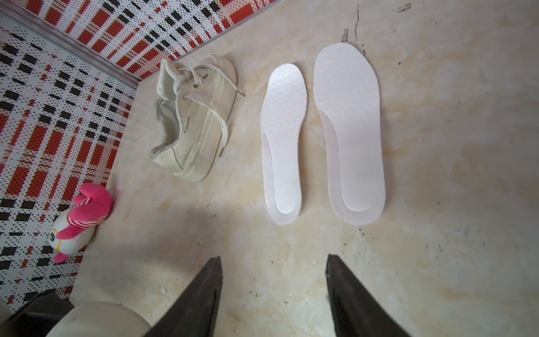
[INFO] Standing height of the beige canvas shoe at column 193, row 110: 11.7 cm
